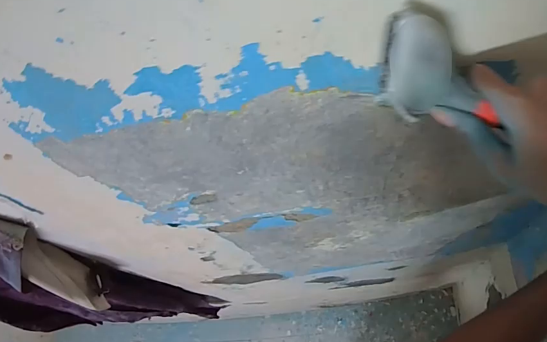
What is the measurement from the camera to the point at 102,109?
0.931ft

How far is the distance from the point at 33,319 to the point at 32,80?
45.97 inches

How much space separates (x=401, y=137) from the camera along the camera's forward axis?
354mm

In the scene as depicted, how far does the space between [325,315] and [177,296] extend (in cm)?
105.3

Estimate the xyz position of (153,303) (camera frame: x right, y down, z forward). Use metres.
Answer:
(-0.346, 0.360, 1.031)

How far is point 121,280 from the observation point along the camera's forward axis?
2.803ft

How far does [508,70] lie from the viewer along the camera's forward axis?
0.829 feet

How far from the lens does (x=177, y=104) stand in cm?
28.4

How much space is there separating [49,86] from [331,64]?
7.97 inches

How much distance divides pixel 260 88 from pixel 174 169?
153 mm

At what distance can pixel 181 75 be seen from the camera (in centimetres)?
25.6

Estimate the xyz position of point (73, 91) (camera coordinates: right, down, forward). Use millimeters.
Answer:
(-148, -57, 259)

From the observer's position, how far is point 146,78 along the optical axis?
25.6 centimetres

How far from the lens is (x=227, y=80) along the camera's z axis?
0.262 m

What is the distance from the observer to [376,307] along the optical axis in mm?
1848

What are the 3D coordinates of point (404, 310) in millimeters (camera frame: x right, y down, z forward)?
(619, 689, 1774)
